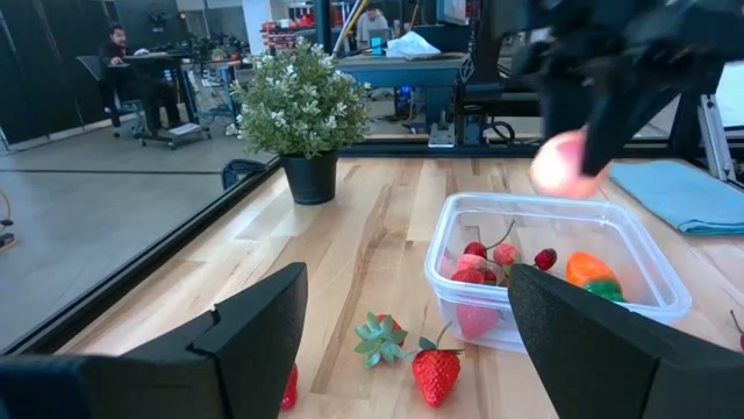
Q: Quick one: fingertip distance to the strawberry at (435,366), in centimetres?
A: 17.1 cm
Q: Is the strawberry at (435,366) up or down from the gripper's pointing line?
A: down
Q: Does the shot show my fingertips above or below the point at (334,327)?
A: above
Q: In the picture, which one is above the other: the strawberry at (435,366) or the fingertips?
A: the fingertips
